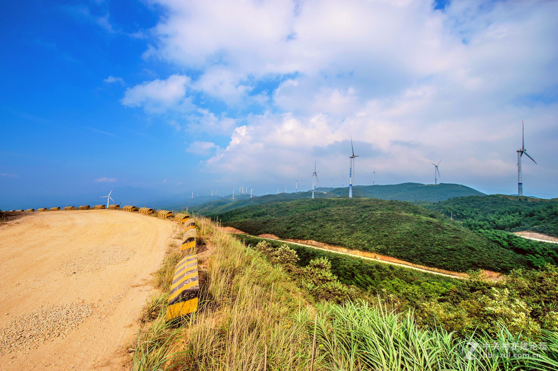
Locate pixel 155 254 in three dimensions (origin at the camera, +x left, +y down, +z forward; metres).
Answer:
(5.50, 3.07, 8.71)

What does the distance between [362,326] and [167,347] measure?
368 centimetres

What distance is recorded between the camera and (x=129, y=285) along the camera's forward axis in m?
5.91

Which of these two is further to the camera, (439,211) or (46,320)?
(439,211)

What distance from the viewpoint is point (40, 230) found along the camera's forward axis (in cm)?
1149

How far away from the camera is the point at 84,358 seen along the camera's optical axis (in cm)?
330

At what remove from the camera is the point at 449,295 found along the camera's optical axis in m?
17.5

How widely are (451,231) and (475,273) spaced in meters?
23.7

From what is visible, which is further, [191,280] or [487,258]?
[487,258]

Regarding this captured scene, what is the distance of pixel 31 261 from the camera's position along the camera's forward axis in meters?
7.07

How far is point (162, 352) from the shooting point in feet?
10.7

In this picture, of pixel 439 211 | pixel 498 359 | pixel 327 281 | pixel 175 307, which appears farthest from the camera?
pixel 439 211

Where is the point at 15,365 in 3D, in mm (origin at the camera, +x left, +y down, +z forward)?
(4120, 2806, 3062)

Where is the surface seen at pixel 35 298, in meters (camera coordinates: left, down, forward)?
(6.07, 2.80, 4.88)

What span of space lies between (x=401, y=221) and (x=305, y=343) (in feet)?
161

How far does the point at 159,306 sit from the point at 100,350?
129cm

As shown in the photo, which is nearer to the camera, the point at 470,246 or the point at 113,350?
the point at 113,350

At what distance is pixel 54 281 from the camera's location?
5.77 meters

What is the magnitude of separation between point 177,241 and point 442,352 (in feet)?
38.1

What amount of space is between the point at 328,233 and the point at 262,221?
78.3ft

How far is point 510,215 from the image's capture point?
5141cm

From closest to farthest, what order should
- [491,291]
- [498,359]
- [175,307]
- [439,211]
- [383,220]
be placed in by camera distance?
[498,359] → [175,307] → [491,291] → [383,220] → [439,211]

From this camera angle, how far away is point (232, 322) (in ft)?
12.3
